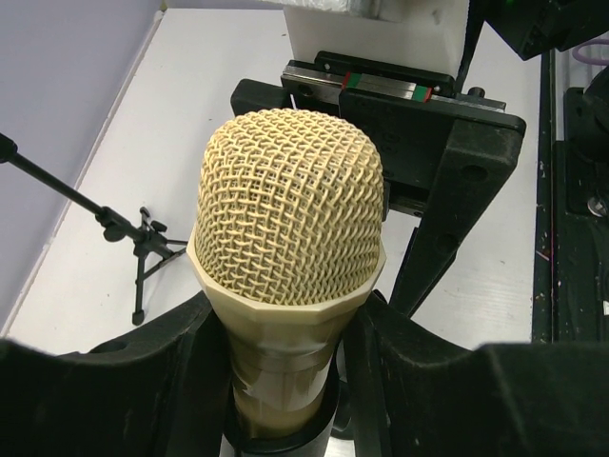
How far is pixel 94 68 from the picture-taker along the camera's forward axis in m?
0.65

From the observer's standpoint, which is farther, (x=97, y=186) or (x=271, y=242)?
(x=97, y=186)

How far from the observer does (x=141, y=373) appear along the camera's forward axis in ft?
0.20

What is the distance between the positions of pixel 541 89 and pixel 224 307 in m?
0.64

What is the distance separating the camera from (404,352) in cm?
7.0

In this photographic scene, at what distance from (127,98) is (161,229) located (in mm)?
351

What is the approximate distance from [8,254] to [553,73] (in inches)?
34.07

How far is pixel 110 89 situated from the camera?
0.69 metres

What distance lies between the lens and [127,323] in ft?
1.72

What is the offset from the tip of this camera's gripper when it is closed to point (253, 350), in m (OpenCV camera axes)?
(-0.009, 0.014, -0.045)

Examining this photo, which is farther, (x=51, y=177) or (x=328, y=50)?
(x=51, y=177)

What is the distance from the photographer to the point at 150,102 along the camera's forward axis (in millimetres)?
676

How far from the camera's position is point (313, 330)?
0.309ft

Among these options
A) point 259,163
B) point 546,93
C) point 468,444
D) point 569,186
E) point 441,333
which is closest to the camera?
point 468,444

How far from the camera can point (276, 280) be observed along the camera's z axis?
0.09m

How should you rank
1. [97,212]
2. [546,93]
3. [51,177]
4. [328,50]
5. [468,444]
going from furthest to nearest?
[546,93], [97,212], [51,177], [328,50], [468,444]

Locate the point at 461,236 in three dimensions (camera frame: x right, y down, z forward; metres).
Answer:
(0.058, 0.001, 0.138)

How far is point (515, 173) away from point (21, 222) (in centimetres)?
73.1

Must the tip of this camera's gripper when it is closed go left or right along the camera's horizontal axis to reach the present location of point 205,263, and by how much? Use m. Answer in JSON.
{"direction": "left", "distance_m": 0.019}

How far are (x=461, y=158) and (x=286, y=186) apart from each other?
0.213 feet

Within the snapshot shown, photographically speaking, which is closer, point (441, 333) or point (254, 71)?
point (441, 333)

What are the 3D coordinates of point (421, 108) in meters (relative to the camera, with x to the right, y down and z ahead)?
(0.037, -0.041, 0.122)

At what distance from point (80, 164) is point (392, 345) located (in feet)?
2.36

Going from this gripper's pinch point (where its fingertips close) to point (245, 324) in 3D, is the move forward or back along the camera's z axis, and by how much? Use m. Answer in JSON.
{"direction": "back", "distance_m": 0.057}

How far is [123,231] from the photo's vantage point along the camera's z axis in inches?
16.24

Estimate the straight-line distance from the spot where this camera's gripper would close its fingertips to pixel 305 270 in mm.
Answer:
64

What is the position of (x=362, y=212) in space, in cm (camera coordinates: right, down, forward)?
(1.3, -0.5, 8.8)
